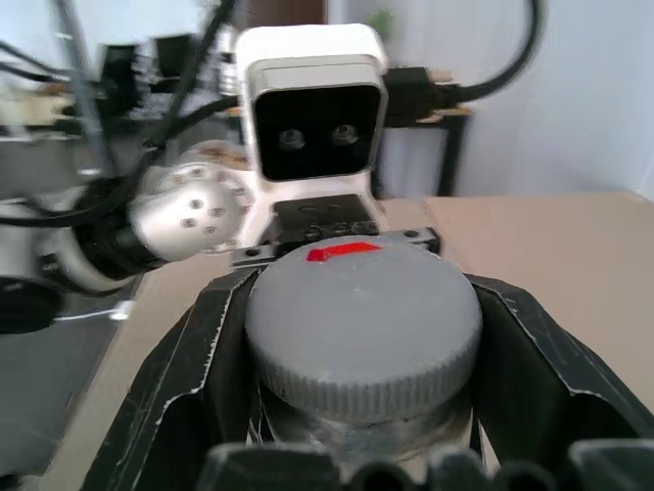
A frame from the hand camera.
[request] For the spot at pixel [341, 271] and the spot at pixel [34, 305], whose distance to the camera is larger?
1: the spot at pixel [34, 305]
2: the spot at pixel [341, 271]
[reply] 1
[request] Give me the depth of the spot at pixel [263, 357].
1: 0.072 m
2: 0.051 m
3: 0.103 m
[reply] 1
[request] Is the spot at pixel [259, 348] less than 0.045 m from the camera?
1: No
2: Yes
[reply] 1
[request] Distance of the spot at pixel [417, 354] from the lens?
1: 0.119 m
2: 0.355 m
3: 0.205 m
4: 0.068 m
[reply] 4
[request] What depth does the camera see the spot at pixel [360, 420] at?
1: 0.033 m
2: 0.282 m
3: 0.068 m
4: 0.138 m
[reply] 3
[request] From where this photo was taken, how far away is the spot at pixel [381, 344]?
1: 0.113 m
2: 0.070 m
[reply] 2
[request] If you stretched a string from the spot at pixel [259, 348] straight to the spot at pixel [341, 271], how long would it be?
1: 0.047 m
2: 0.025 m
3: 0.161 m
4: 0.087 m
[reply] 2
